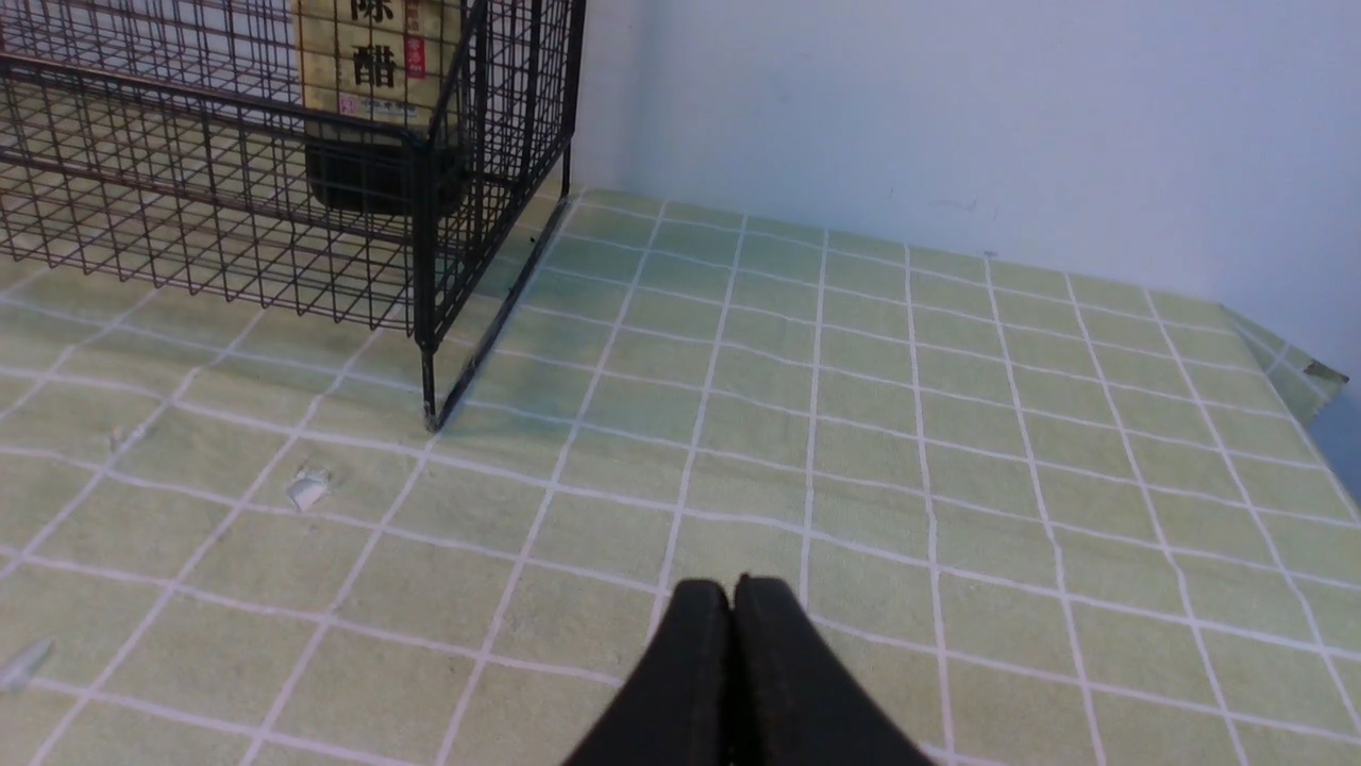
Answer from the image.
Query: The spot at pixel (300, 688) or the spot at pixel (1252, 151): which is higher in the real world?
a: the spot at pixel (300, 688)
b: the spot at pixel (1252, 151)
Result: b
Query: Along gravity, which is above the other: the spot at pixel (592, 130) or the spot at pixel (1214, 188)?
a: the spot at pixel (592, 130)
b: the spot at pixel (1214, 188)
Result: b
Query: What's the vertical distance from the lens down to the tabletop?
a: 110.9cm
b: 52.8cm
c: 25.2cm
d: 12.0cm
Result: c
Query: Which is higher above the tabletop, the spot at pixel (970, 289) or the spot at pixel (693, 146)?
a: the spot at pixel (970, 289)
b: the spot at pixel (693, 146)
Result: b
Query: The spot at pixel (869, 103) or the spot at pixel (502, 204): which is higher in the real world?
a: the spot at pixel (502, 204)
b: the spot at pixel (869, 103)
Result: b
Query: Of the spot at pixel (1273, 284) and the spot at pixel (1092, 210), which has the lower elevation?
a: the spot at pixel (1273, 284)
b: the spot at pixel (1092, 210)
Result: a
